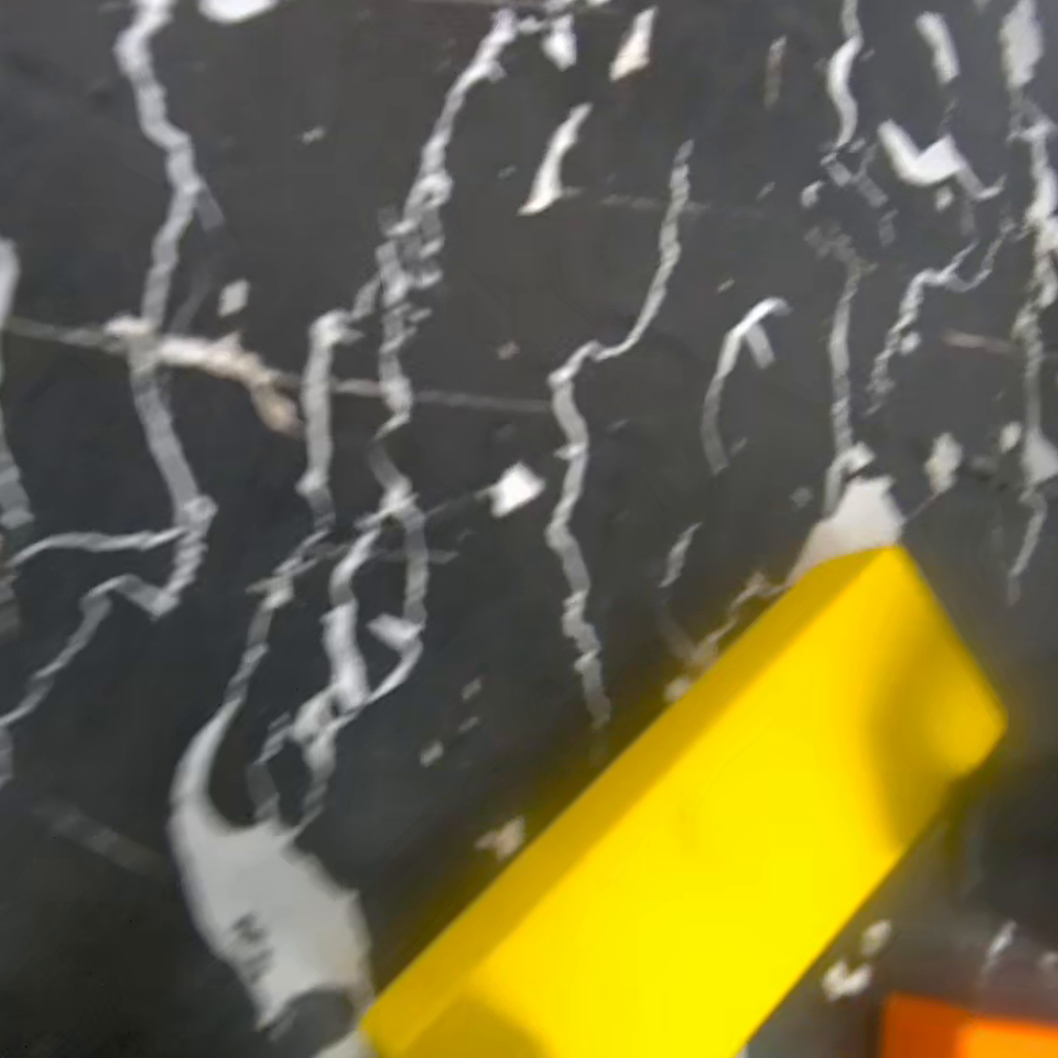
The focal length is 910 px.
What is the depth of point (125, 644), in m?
0.105
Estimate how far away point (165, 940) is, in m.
0.103
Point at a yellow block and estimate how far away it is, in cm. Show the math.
Pixel: (607, 974)
Edges: (598, 779), (798, 979)
Size in the image = sqrt((798 - 598)^2 + (979 - 779)^2) = 283 px
True size ≈ 3.1 cm
Depth = focal length * true size / size in the image = 910 * 3.1 / 283 = 10.0 cm
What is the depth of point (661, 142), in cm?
13.4
